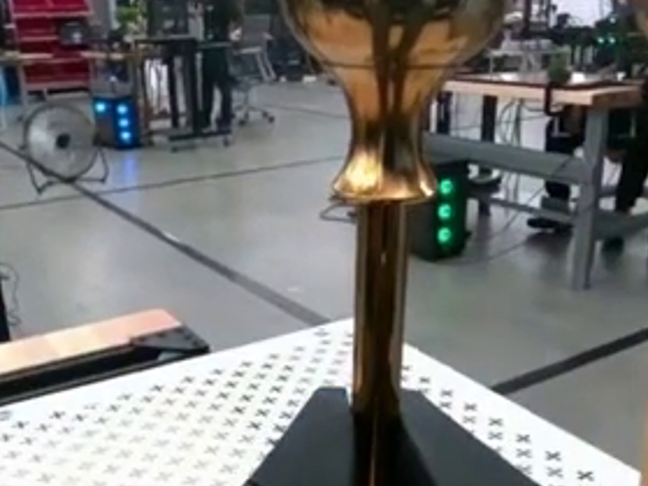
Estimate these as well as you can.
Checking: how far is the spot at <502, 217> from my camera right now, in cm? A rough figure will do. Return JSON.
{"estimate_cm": 413}

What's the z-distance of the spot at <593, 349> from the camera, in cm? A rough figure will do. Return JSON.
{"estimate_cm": 262}

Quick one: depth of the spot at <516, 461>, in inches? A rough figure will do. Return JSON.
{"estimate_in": 11}

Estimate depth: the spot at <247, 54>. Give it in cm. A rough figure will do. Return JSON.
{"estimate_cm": 636}

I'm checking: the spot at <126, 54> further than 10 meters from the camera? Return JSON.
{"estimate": false}

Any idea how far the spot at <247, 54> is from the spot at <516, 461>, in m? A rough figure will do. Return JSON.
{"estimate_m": 6.33}

